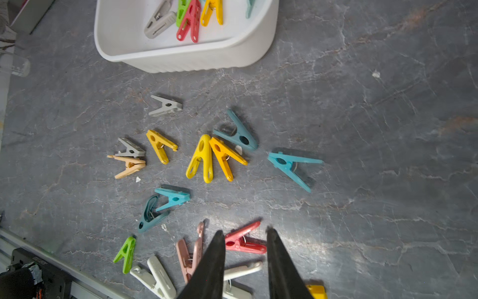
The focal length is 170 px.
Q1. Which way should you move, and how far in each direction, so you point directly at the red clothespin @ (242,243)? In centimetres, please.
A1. left 0.1 and down 9.7

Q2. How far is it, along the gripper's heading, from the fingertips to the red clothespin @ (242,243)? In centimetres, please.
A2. 6.7

